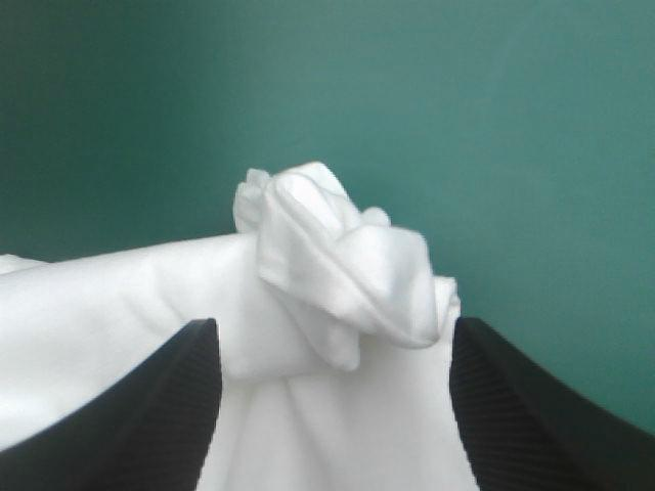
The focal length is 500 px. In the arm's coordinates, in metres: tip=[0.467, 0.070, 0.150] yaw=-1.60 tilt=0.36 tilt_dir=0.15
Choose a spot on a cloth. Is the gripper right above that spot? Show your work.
Cloth: pixel (329, 304)
Going straight down, the gripper lands at: (332, 354)
Gap right in the picture ≈ 0.000 m
Gap up in the picture ≈ 0.014 m
Picture right, in the arm's axes = (cos(yaw), sin(yaw)) = (cos(-1.60), sin(-1.60)) = (-0.029, -1.000)
Picture up, in the arm's axes = (-sin(yaw), cos(yaw)) = (1.000, -0.029)
Move = gap right × picture right + gap up × picture up = 0.000 × (-0.029, -1.000) + 0.014 × (1.000, -0.029) = (0.014, 0.000) m
New position = tip + move = (0.467, 0.070) + (0.014, 0.000) = (0.481, 0.070) m
Distance to move = √(0.014² + 0.000²) = 0.014 m
Lined up (within 0.02 m)? 0.014 < 0.02, so yes
